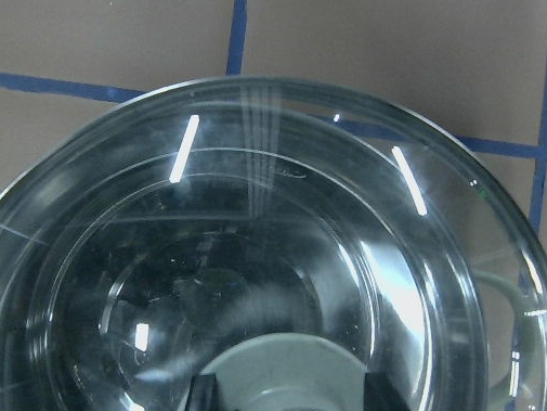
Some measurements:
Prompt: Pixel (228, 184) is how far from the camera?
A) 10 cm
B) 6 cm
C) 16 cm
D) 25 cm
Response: D

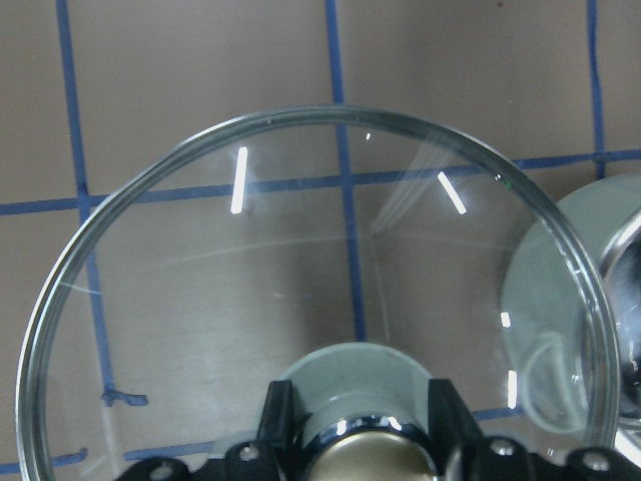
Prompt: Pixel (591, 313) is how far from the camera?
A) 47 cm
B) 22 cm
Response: B

